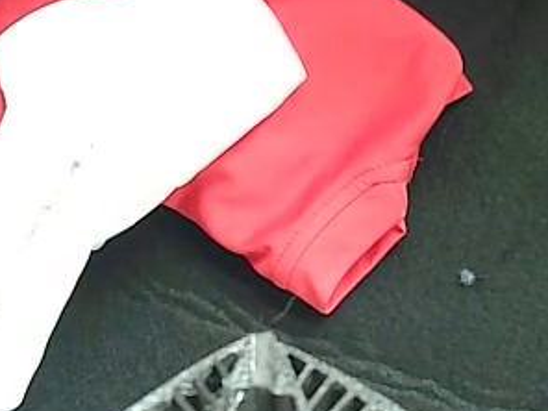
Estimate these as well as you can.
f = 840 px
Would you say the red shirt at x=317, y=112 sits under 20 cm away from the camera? no
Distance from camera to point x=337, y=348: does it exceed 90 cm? no
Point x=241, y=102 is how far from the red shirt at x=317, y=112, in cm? 3.3
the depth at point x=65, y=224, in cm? 36.7
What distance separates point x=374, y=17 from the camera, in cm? 37.3
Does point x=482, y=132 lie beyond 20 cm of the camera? yes
